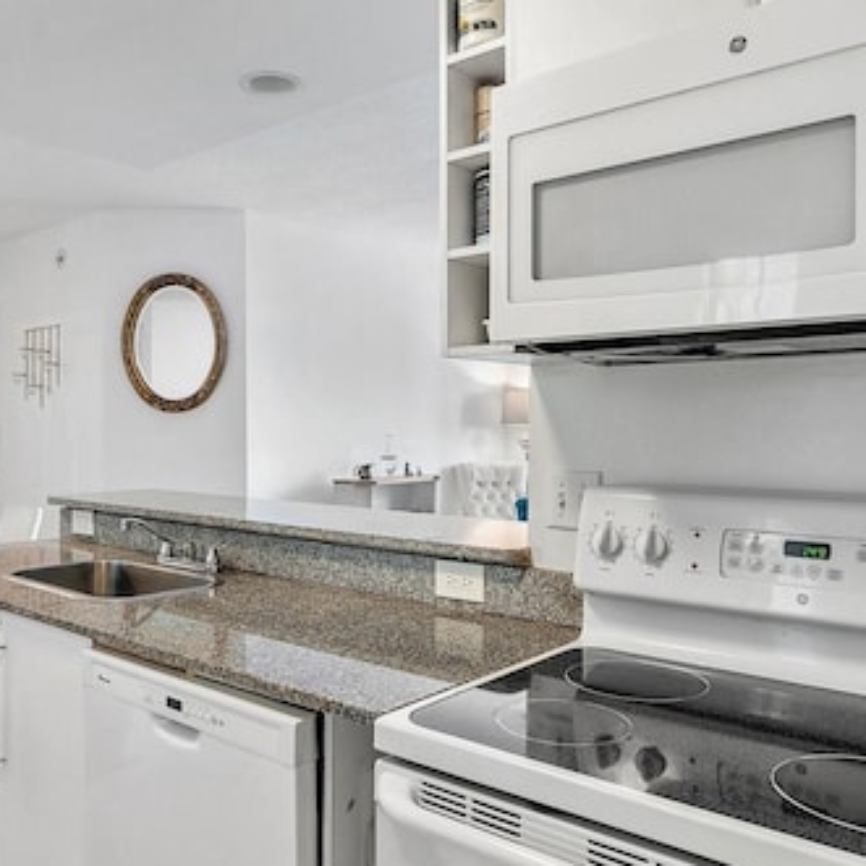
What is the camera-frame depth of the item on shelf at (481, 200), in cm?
159.5
